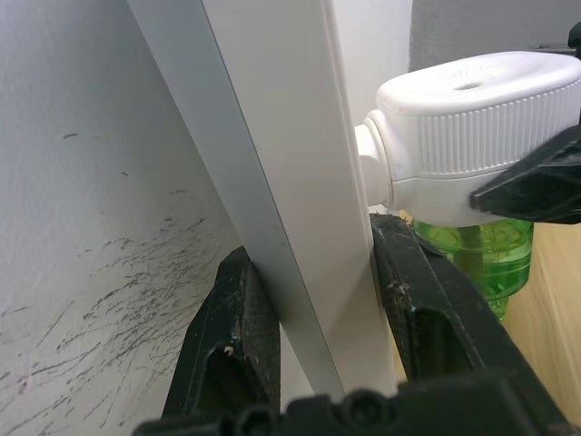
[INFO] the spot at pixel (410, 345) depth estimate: 6.3 cm
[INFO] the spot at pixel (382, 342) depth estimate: 9.5 cm
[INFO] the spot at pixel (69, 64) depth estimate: 7.0 cm
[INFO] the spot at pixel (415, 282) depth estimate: 6.4 cm
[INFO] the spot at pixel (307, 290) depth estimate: 7.9 cm
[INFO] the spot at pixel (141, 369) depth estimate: 9.9 cm
